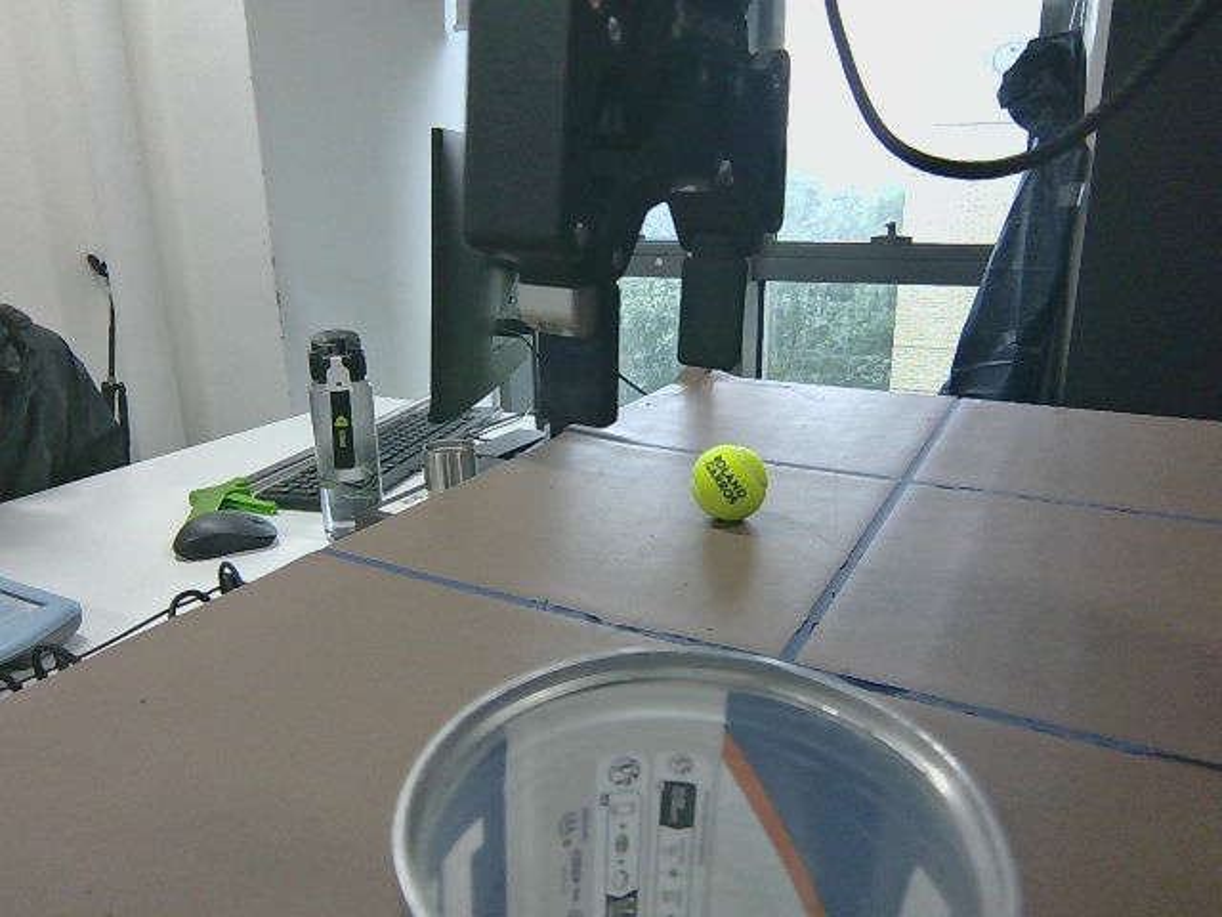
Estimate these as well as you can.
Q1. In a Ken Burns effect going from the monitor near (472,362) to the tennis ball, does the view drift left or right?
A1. right

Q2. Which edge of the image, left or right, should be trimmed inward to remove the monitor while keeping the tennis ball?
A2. left

